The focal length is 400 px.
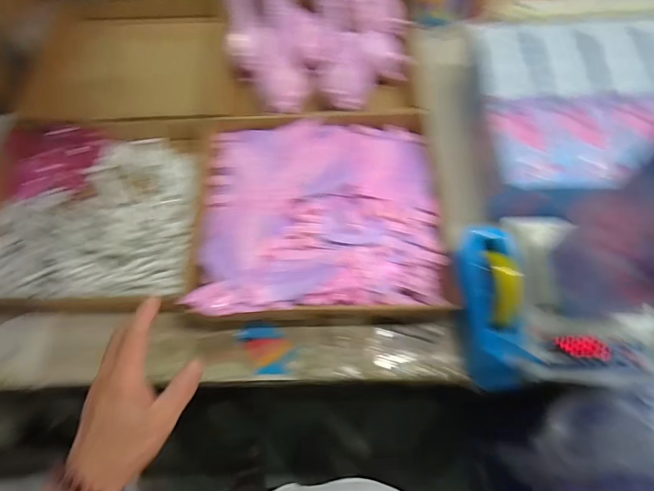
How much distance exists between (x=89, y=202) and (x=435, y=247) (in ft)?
1.973

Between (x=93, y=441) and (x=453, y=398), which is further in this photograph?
(x=453, y=398)

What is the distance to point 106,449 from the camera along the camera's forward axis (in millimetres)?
290

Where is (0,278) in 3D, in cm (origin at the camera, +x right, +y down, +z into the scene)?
(-51.9, 5.3, 61.8)

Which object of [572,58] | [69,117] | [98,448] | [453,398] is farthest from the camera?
[453,398]

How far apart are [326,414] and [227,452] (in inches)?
12.92

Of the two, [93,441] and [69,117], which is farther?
[69,117]

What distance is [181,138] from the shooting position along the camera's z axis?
0.755 metres

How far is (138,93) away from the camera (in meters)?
0.819

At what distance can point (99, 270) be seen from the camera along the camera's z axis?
0.625m

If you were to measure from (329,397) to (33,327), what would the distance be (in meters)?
0.932

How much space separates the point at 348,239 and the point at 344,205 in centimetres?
5.7

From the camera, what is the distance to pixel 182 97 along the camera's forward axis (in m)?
0.848

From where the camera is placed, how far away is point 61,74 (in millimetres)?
753

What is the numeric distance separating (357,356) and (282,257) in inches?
7.40

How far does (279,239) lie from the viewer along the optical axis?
1.999 ft

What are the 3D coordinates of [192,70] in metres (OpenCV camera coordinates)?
(-0.291, -0.377, 0.851)

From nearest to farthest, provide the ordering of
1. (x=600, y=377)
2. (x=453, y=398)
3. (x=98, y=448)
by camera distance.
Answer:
1. (x=98, y=448)
2. (x=600, y=377)
3. (x=453, y=398)

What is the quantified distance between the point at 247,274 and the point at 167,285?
0.135 m

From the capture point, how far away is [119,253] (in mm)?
642

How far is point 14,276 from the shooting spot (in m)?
0.622

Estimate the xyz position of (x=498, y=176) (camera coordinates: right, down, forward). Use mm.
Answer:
(263, -106, 631)

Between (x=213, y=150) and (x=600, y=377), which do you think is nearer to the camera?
(x=600, y=377)
